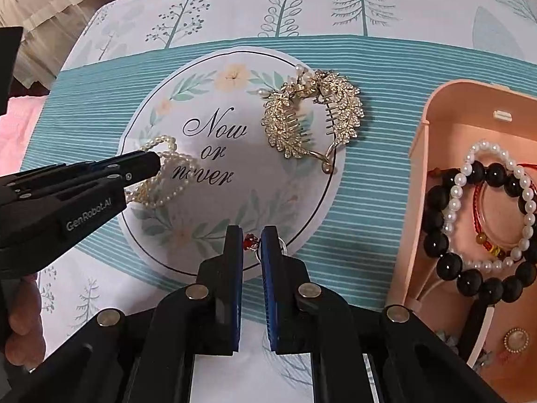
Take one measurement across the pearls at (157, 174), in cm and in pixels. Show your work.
Physical size ≈ 5.8 cm
Endpoints: (137, 203), (177, 148)
Size in the image = √((177 - 137)² + (203 - 148)²) = 68 px
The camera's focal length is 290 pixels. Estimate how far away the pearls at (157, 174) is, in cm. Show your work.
Depth = focal length × physical size / size in the image = 290 × 5.8 / 68 = 24.7 cm
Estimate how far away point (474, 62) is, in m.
0.17
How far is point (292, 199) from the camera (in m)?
0.19
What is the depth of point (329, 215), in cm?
17.6
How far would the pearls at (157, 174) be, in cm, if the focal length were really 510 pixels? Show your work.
Depth = focal length × physical size / size in the image = 510 × 5.8 / 68 = 43.5 cm
